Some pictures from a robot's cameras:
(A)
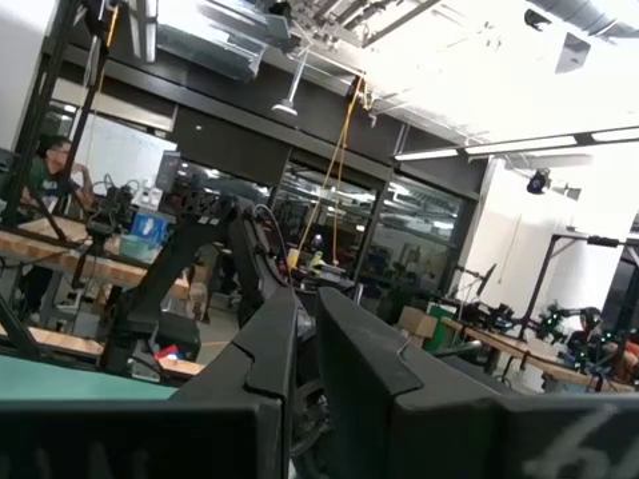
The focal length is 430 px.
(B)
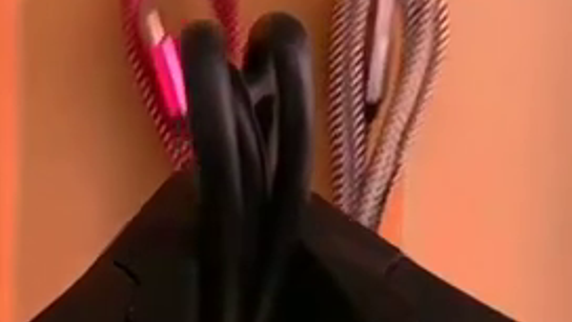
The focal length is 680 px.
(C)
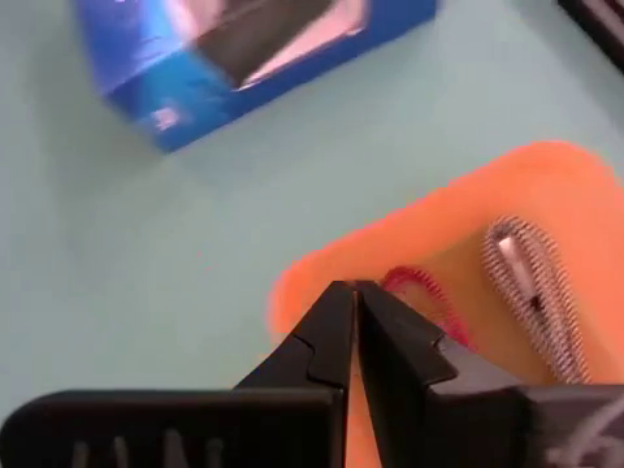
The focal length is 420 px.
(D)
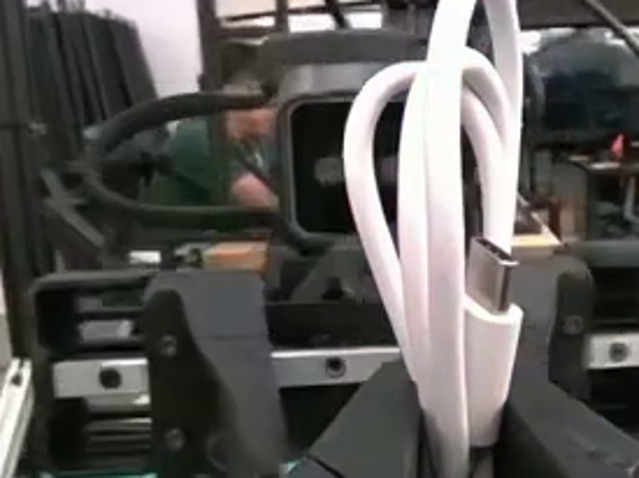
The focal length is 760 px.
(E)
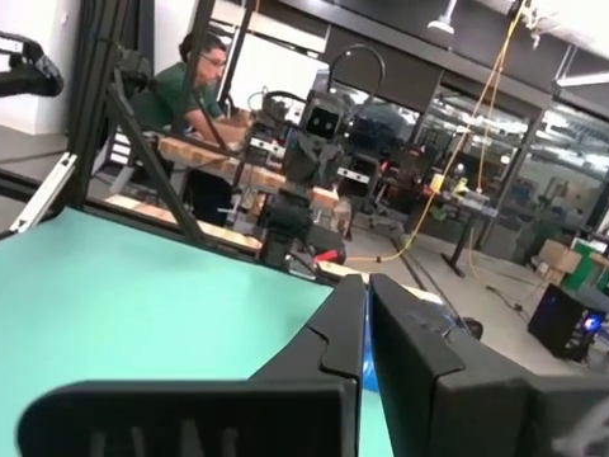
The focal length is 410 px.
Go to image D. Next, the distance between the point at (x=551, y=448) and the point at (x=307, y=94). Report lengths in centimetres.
17

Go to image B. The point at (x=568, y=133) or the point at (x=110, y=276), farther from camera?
point at (x=568, y=133)

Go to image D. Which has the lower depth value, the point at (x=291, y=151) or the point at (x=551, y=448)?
point at (x=551, y=448)

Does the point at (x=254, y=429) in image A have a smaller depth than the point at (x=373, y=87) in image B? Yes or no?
Yes.

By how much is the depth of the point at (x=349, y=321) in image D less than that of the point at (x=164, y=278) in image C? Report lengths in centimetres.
4

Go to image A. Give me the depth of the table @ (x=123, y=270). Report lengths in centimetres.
156

